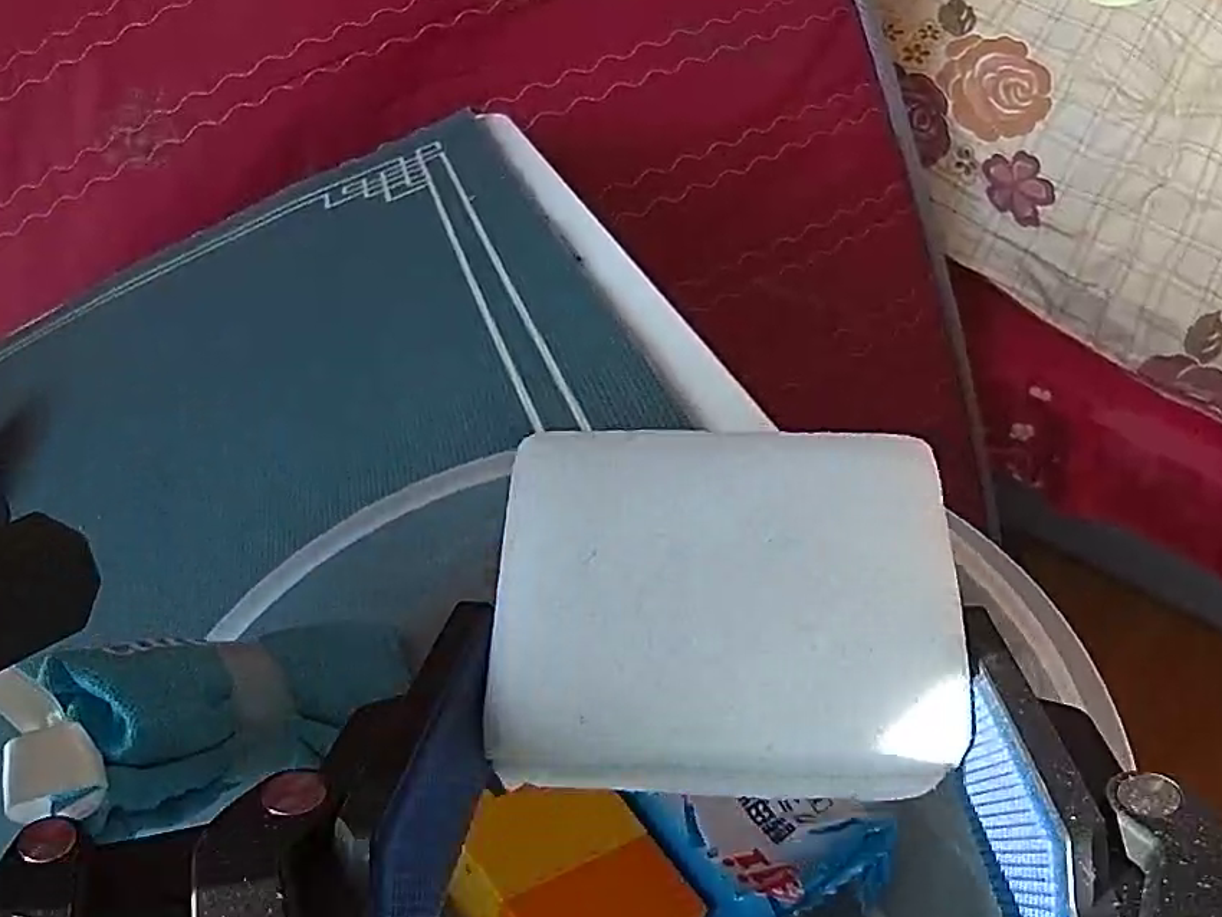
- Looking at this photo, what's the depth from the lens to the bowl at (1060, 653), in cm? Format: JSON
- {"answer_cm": 16.1}
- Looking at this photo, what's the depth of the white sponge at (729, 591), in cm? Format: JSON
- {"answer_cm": 10.9}
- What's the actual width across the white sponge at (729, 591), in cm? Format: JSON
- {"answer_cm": 5.9}
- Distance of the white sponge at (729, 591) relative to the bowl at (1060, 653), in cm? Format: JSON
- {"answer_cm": 8.9}
